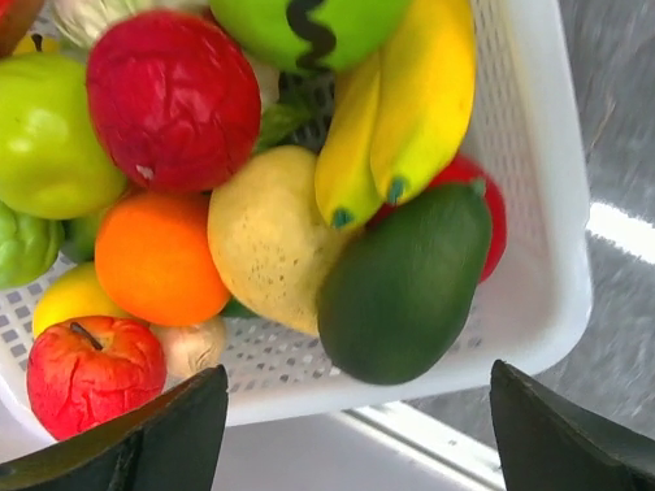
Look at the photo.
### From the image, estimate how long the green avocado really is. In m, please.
0.092m

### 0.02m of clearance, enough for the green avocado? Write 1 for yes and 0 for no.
0

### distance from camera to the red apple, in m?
0.238m

